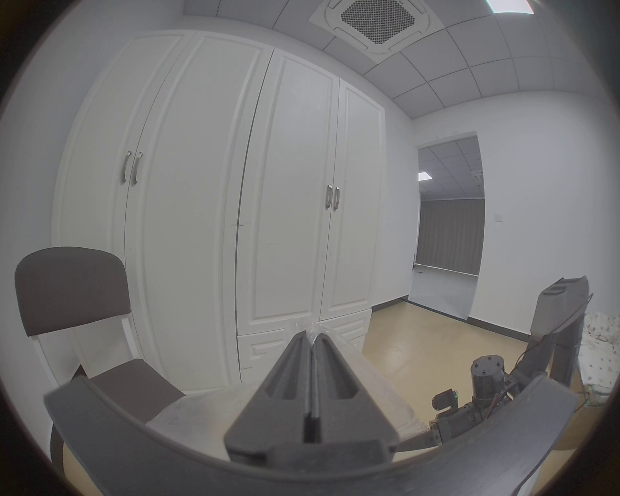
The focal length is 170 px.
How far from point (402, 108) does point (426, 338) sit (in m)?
3.05

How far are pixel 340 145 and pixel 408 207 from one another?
1.80 m

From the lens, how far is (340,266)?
0.82 meters

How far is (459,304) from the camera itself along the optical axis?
6.775 feet

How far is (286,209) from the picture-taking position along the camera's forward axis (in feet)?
2.12

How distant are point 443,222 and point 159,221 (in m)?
7.20

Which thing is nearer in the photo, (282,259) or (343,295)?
(282,259)

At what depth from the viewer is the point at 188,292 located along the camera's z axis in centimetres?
49.7

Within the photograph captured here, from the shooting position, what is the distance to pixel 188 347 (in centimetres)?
50.3

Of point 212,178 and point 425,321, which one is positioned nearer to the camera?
point 212,178

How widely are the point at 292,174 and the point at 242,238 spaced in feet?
1.06

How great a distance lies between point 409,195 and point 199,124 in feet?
8.03

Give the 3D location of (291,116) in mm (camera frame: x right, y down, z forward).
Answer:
(-78, -566, 598)

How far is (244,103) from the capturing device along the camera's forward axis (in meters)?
0.50

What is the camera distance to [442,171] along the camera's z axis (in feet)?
11.11

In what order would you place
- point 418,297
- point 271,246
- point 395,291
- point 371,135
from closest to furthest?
point 271,246 < point 371,135 < point 395,291 < point 418,297

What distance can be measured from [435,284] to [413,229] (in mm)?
2226

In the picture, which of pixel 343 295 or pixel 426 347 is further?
pixel 426 347

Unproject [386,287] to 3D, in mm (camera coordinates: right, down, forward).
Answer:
(982, 490, 2009)

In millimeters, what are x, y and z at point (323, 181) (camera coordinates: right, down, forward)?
(59, -302, 714)

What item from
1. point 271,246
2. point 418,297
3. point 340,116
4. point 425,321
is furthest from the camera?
point 418,297

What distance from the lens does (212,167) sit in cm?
49.1

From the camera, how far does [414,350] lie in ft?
3.76
